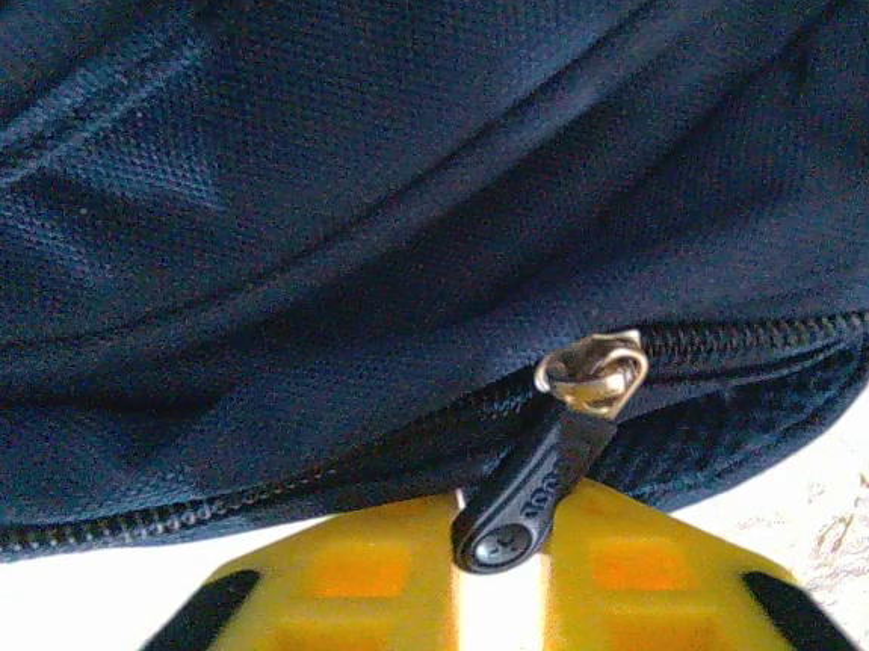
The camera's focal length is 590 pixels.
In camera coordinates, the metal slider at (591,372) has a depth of 0.08 m.
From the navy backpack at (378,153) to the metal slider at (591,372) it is 0.04 m.
